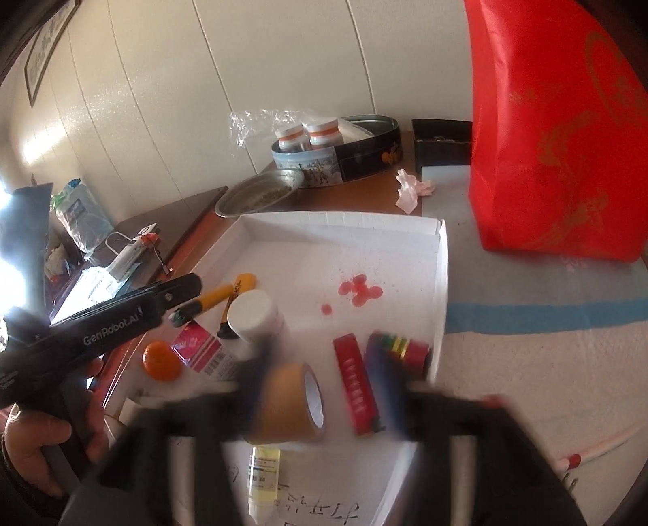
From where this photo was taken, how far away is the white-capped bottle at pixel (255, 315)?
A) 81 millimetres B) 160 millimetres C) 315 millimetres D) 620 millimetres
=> B)
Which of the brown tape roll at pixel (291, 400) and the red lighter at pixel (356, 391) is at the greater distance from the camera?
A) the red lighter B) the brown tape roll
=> A)
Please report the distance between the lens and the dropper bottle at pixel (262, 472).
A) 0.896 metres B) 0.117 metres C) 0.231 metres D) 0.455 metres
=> B)
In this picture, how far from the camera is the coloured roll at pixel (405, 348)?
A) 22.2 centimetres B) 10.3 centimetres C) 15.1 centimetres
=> C)
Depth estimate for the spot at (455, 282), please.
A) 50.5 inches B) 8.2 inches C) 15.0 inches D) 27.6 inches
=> B)
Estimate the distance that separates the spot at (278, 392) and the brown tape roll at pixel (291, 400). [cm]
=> 0.9 centimetres
